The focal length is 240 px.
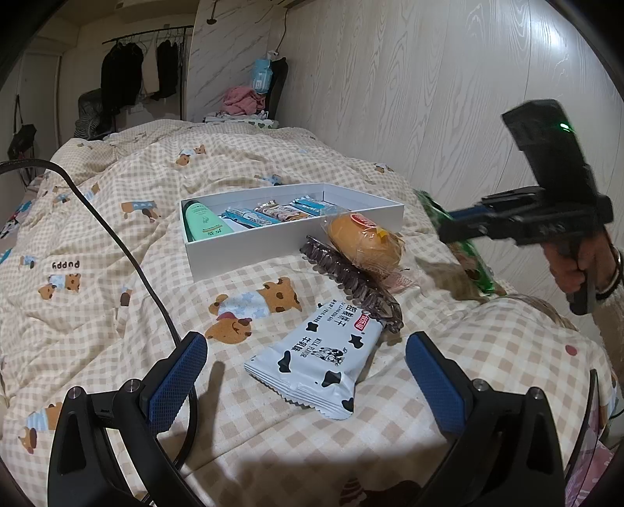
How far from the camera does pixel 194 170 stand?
0.443m

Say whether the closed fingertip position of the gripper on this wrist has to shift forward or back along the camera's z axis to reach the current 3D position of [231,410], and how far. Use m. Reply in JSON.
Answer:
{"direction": "back", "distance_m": 0.031}

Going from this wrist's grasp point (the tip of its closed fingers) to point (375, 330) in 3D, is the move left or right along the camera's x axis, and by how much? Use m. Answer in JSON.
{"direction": "right", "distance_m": 0.045}

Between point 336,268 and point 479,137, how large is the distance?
2.089ft

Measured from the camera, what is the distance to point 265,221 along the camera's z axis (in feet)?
0.977

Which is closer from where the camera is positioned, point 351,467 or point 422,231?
point 351,467

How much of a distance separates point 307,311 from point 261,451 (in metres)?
0.112

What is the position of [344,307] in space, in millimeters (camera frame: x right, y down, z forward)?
(27, 29, 168)

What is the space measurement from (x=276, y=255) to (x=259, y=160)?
0.330 meters

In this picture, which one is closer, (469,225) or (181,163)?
(469,225)

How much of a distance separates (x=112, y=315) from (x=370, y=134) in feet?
3.267

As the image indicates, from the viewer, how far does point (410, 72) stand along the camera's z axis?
0.567 m

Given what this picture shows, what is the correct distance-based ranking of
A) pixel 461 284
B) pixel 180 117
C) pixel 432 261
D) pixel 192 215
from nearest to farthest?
pixel 461 284 → pixel 432 261 → pixel 192 215 → pixel 180 117

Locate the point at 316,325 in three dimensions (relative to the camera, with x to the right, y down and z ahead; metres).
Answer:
(0.007, 0.036, 0.147)

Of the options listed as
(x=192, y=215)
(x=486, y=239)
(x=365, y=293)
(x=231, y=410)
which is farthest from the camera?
(x=486, y=239)

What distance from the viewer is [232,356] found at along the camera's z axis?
128 millimetres

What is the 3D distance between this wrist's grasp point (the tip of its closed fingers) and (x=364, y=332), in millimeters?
39

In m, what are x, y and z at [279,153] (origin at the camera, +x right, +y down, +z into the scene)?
(-0.056, -0.246, 0.479)

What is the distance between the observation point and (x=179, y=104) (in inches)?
70.07

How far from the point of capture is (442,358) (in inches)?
3.18

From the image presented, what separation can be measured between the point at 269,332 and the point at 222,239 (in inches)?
3.47

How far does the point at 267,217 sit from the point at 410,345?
256 millimetres

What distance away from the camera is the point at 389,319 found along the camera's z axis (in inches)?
6.13

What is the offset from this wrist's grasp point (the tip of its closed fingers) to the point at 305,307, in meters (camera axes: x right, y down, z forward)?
(0.000, -0.004, 0.050)

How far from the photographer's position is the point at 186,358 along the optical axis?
0.086 metres

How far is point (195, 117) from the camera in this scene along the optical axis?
165.4 centimetres

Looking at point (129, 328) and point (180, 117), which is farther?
point (180, 117)
